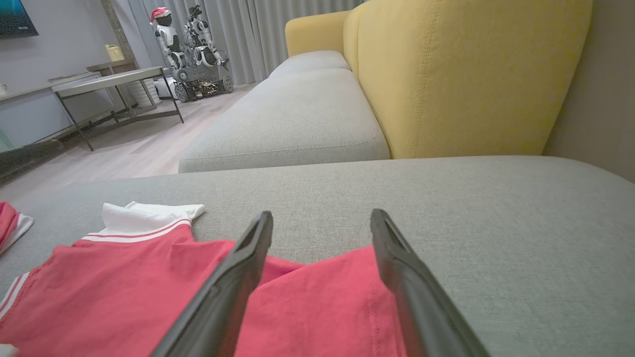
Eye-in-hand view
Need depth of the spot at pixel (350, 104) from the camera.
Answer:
78.0 cm
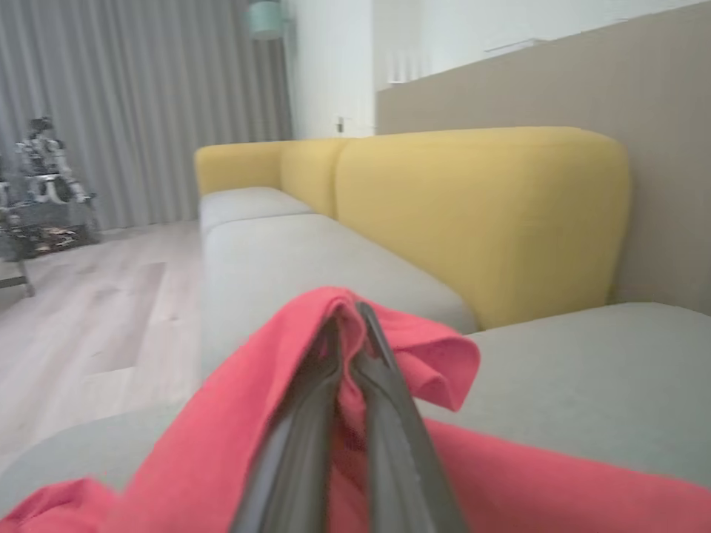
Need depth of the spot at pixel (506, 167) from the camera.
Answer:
73.4 cm
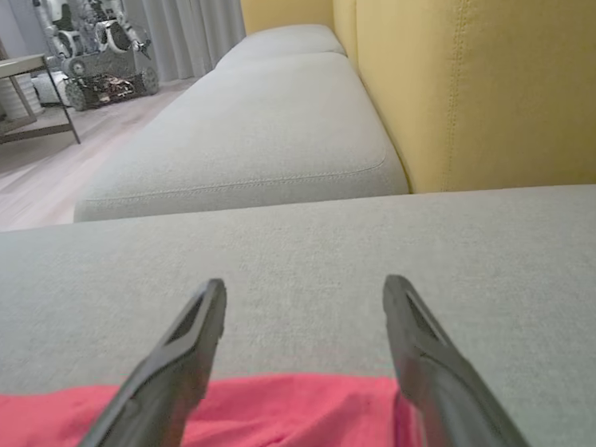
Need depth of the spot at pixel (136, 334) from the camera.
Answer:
27.0 cm
